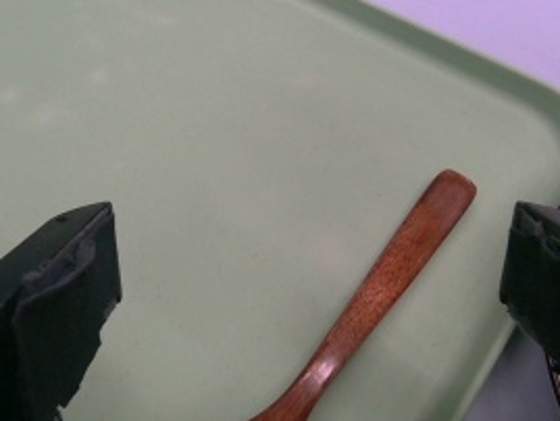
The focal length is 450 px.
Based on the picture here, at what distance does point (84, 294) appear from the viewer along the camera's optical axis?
0.080 meters

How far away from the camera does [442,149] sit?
189mm

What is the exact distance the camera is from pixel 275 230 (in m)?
0.173

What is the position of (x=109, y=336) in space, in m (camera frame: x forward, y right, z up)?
(0.155, -0.058, -0.043)

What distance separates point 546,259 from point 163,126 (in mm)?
161

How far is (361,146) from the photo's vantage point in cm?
19.0

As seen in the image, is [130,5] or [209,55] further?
[130,5]

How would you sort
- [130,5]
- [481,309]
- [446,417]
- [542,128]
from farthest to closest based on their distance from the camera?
[130,5] > [542,128] > [481,309] > [446,417]

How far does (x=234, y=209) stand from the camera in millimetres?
178

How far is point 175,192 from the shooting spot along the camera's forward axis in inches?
7.17

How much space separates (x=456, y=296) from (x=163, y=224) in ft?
0.363

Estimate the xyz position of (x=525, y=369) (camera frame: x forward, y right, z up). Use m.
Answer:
(0.148, 0.079, -0.051)

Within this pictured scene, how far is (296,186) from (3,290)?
0.129 meters

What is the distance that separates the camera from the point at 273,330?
0.506 feet

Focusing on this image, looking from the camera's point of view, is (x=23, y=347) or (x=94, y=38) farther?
(x=94, y=38)

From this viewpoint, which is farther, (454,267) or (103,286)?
(454,267)

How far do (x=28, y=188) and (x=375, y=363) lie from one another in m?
0.152

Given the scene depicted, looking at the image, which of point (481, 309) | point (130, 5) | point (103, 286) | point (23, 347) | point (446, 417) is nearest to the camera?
point (23, 347)

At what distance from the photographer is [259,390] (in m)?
0.145

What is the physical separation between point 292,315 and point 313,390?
0.085 feet

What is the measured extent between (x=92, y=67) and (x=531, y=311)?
0.696 ft

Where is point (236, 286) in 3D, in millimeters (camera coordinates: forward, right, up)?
(162, -16, -27)

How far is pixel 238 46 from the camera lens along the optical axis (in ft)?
0.730
